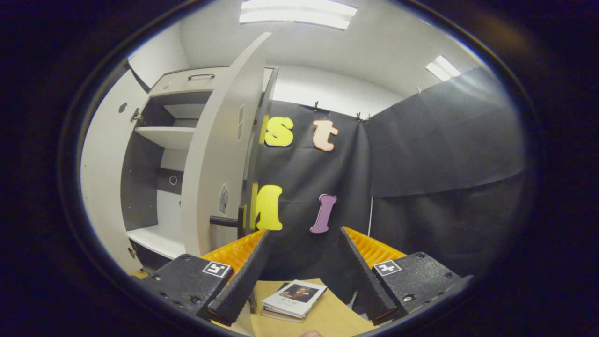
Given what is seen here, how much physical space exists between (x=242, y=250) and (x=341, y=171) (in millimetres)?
908

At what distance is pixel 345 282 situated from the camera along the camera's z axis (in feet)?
2.67

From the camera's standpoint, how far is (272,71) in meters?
0.41

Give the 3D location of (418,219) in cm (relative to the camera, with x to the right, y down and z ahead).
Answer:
(62.5, 28.2, 56.9)

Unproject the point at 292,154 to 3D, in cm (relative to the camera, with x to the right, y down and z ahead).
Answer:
(-4.6, -12.6, 91.4)

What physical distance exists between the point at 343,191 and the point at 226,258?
0.92 meters

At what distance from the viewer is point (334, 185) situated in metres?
0.92

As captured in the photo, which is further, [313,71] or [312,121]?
[313,71]

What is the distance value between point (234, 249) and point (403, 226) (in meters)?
0.88

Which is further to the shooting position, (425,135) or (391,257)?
(425,135)

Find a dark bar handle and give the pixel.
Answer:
(227, 220)

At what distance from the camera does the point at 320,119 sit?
1028 mm

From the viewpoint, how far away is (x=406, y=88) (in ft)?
4.91

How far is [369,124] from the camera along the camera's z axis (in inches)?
39.97

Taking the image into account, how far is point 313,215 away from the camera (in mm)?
877

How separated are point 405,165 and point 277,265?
1.05m

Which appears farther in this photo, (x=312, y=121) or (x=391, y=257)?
(x=312, y=121)

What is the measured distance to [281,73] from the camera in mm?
1275
